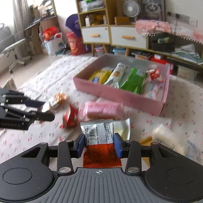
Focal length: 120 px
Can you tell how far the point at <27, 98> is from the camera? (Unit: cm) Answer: 21.6
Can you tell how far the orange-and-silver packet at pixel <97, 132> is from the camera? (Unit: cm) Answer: 12.8
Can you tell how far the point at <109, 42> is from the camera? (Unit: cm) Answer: 112.3
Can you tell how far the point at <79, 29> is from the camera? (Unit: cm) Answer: 124.8
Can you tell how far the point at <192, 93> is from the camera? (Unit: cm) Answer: 29.1
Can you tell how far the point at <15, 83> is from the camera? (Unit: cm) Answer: 134.4
